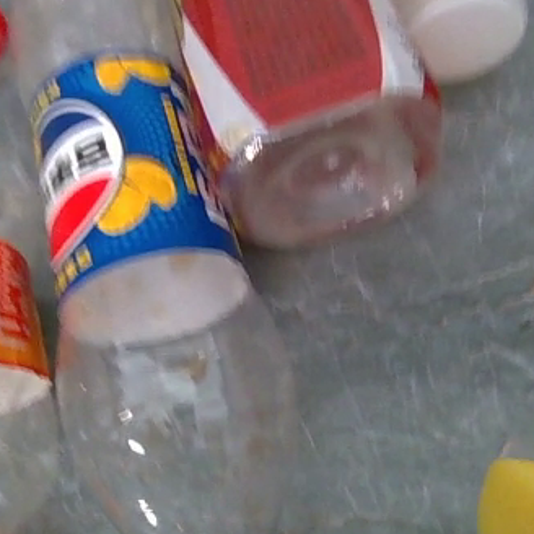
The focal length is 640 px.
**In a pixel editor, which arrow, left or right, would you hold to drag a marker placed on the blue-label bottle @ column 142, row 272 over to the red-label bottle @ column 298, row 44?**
right

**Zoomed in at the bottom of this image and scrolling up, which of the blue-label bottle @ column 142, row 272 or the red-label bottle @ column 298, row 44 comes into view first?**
the blue-label bottle

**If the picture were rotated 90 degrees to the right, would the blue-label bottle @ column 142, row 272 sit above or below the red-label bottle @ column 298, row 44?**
above

